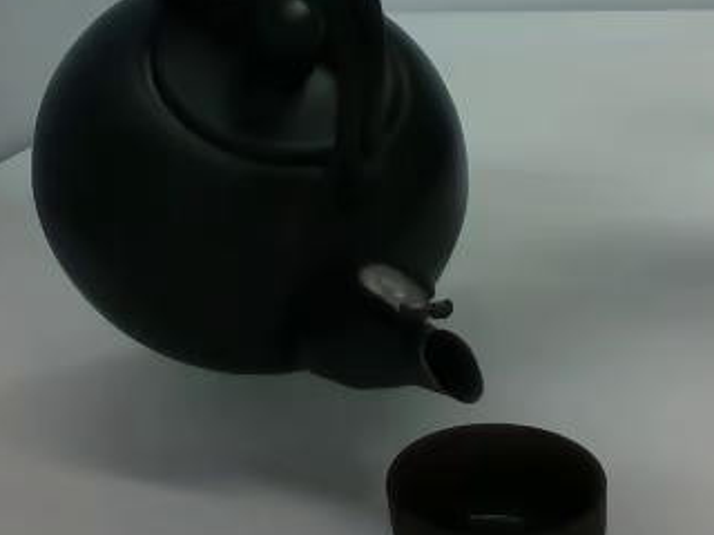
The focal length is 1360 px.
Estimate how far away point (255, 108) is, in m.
0.349
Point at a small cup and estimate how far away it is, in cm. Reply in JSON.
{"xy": [494, 504], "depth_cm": 34.5}
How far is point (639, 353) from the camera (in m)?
0.433
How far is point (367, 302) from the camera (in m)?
0.337
